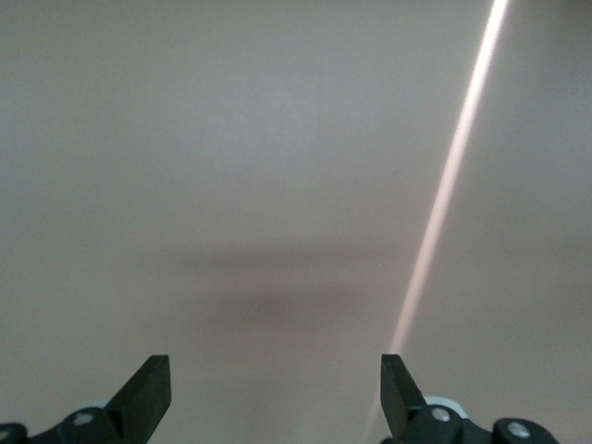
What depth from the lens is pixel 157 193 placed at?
21.60 inches

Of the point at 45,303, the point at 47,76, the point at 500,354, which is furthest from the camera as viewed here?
the point at 500,354

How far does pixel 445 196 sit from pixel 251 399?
0.47 meters

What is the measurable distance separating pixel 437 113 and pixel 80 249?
23.37 inches

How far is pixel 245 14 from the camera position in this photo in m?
0.51

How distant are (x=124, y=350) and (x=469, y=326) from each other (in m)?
0.58

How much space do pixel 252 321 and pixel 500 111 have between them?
51.2 cm

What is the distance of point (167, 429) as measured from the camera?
23.99 inches

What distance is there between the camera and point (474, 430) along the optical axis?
4.08 inches

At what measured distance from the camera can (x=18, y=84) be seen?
51.7 centimetres

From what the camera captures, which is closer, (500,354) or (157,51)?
(157,51)

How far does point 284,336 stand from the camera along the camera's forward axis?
592 mm

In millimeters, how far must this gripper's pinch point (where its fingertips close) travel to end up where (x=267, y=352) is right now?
458

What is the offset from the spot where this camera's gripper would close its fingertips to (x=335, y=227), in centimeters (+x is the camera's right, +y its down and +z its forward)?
(6.8, -6.1, 40.3)

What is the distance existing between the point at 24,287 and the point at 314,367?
485mm

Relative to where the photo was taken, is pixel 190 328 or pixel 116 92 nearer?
pixel 116 92

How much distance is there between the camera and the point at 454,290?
59.1 centimetres

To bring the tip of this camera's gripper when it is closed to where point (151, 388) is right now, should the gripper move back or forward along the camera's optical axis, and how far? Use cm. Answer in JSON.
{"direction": "back", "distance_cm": 3.3}

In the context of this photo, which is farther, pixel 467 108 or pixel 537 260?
pixel 537 260

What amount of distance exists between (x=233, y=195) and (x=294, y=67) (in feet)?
0.69

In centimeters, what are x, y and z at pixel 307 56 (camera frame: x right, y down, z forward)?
(1.3, -24.9, 52.6)

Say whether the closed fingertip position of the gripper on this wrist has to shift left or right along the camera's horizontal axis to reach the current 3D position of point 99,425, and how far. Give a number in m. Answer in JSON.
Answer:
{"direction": "left", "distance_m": 0.047}

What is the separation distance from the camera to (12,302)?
1.857ft

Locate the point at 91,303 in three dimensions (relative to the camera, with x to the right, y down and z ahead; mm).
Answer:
(-333, 125, 571)

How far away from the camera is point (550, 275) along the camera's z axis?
594 millimetres

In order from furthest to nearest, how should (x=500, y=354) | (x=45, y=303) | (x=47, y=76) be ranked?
(x=500, y=354)
(x=45, y=303)
(x=47, y=76)

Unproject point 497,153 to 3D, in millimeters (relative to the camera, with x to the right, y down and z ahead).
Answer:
(311, -114, 559)
